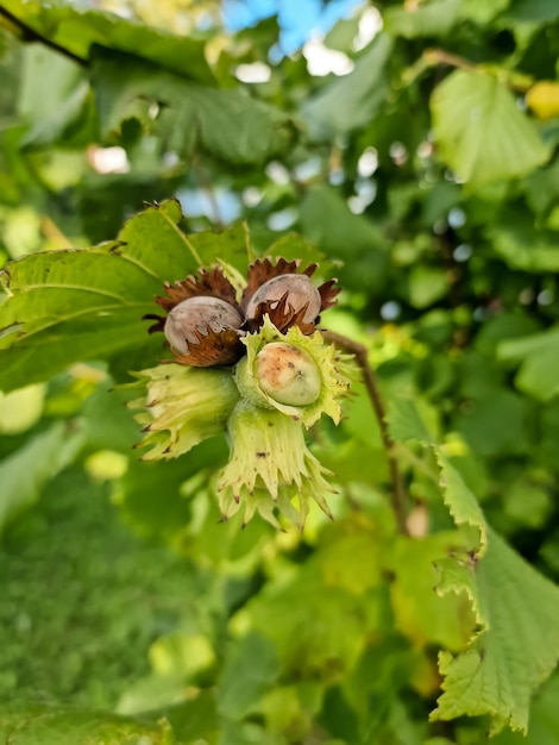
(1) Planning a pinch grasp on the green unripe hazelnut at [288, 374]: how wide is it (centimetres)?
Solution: 1.7
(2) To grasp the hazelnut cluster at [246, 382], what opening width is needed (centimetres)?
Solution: 5.2
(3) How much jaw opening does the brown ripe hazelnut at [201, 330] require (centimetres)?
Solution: 1.7
